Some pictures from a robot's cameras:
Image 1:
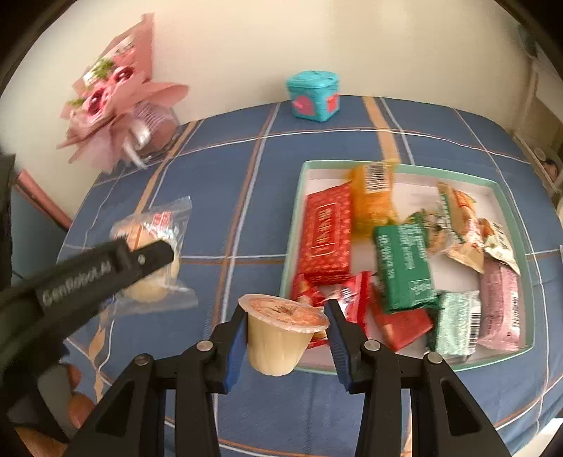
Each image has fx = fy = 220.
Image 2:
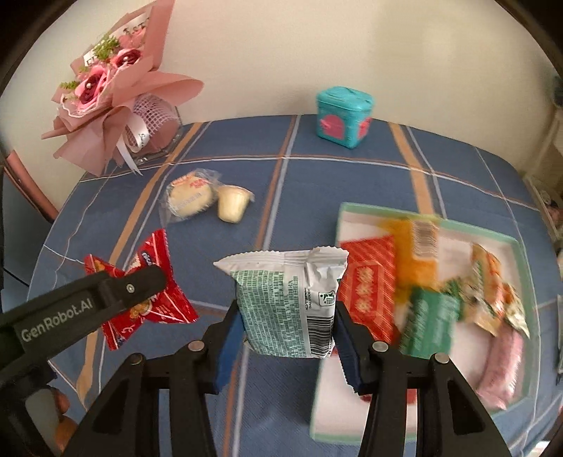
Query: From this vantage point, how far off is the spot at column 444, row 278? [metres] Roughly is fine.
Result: I'd say 0.20m.
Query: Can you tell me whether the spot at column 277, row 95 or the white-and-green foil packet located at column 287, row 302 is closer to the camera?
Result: The white-and-green foil packet located at column 287, row 302 is in front.
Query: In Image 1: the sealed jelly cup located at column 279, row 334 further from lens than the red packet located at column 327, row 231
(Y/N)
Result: N
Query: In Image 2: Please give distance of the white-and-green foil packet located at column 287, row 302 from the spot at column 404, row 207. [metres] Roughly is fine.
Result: Best guess: 0.24m.
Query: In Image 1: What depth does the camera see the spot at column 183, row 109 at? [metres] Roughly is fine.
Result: About 0.44m from the camera.
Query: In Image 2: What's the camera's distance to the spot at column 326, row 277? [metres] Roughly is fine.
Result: It's roughly 0.10m from the lens.
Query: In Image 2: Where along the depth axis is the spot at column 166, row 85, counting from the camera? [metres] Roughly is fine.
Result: Estimated at 0.21m.
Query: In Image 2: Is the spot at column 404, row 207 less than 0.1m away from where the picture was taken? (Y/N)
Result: N
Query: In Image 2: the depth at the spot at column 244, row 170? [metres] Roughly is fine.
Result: Around 0.31m.
